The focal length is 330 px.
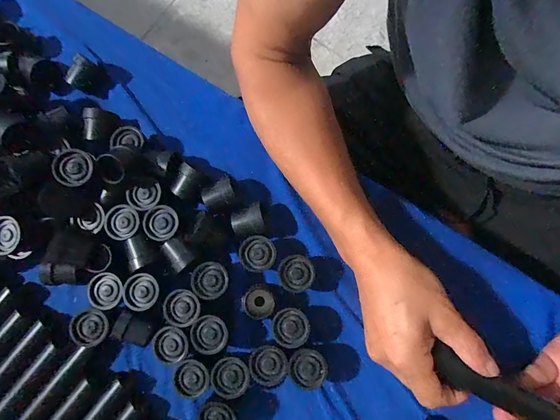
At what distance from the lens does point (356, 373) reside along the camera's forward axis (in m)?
0.336

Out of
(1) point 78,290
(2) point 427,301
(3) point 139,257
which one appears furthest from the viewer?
(1) point 78,290

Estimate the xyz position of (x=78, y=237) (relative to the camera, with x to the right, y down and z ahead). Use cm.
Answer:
(-20.3, 2.7, 33.7)

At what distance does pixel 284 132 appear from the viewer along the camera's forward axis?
307mm

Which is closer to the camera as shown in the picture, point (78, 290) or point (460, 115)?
point (460, 115)

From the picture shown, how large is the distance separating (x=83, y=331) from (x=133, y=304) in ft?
0.174

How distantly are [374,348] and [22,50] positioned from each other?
47.9 centimetres

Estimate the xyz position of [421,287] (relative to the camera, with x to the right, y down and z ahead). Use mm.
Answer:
(112, 62, 265)

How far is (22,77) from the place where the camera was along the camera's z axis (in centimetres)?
37.0

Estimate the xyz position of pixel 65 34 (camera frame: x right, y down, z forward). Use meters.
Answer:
(-0.248, -0.202, 0.387)

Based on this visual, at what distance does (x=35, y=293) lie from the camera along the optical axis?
0.352 metres

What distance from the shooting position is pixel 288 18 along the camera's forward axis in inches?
10.31

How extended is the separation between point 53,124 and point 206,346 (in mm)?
278

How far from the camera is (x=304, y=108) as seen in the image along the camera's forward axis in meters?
0.310

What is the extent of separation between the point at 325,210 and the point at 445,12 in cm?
16.9

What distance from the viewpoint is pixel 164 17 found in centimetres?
112.0

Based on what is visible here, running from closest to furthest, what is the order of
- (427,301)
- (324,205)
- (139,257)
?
(427,301), (324,205), (139,257)

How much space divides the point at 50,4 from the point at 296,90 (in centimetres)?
32.9

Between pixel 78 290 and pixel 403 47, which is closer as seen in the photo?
pixel 403 47

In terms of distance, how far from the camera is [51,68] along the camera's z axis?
38.3cm

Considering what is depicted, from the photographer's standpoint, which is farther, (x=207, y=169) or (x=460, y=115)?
(x=207, y=169)

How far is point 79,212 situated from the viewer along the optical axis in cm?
33.9

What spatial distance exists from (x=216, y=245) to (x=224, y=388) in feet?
0.434
